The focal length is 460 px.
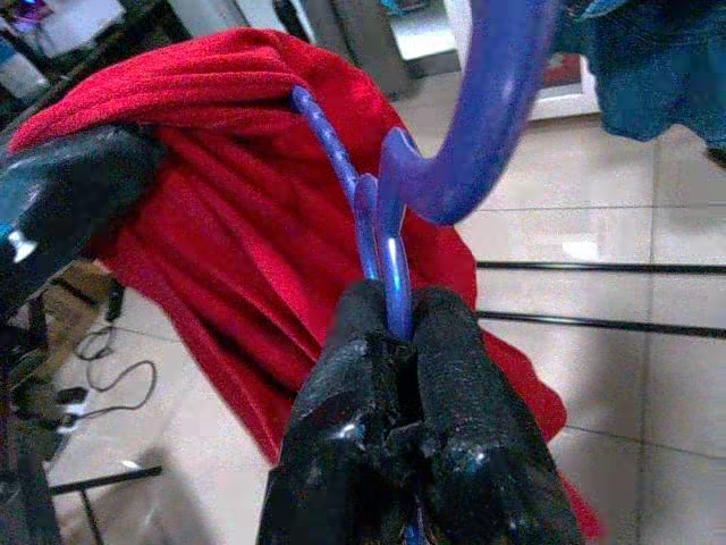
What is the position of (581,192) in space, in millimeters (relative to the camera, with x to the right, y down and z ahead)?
(493, -163, 1026)

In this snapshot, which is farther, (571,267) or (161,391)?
(161,391)

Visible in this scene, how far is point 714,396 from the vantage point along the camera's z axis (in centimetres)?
72.6

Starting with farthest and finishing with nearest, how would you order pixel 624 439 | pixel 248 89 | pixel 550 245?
1. pixel 550 245
2. pixel 624 439
3. pixel 248 89

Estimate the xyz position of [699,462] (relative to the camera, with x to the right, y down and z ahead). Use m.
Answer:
(0.509, 0.300, 0.688)

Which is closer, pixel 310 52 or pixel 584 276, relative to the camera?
pixel 310 52

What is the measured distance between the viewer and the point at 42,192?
127mm

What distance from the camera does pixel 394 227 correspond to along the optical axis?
80mm

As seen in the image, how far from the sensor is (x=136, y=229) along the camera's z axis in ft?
0.476

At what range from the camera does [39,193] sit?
0.415ft

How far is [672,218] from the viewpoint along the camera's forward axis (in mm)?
910

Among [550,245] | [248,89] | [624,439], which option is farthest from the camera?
[550,245]

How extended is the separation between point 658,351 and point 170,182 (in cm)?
88.2

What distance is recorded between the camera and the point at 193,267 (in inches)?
5.71

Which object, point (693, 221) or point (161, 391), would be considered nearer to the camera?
point (693, 221)

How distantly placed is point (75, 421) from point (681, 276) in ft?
5.119

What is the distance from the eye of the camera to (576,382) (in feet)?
2.654

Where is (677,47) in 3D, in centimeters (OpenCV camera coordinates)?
(32.2, -22.3, 46.6)

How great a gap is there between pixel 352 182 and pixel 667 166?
1.097 metres

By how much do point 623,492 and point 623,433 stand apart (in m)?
0.090

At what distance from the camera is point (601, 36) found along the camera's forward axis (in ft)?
1.698

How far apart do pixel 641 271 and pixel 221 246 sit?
36.37 inches
